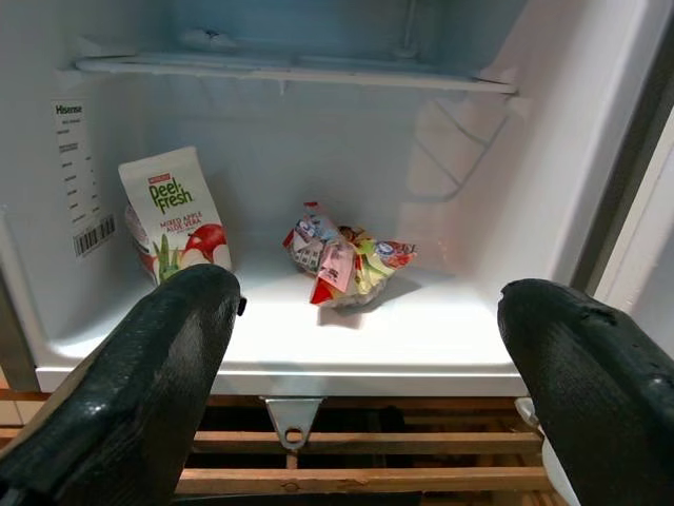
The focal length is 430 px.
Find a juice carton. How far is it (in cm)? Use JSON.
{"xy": [173, 216], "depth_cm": 36.3}
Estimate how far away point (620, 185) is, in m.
0.247
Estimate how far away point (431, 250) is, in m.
0.465
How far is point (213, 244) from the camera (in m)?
0.380
